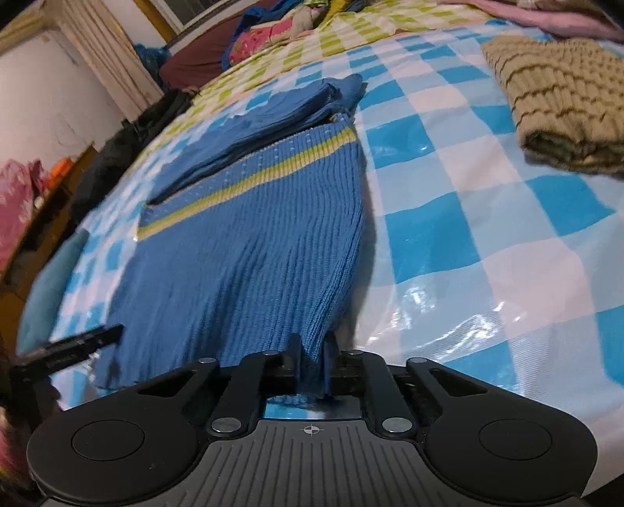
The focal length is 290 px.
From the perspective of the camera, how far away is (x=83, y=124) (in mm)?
1608

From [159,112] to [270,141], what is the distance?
948 mm

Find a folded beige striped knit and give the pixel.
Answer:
(562,113)

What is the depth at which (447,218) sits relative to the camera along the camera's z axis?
0.17 meters

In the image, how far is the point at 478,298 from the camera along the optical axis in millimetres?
138

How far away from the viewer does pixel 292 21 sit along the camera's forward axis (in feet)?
4.18

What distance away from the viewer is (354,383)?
0.294 ft

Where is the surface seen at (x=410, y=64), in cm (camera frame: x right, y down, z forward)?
(13.6, -28.8, 31.7)

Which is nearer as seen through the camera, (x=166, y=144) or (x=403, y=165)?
(x=403, y=165)

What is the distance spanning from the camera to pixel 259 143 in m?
0.32

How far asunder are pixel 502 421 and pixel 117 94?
9.334 ft

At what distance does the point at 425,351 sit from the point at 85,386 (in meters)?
0.36

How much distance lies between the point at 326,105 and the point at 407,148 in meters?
0.12

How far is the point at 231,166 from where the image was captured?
326 mm

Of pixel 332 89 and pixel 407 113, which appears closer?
pixel 407 113

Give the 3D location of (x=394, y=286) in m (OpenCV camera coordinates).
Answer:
(0.047, 0.010, 0.166)

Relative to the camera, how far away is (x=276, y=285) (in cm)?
16.9

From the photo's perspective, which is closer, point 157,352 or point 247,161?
point 157,352
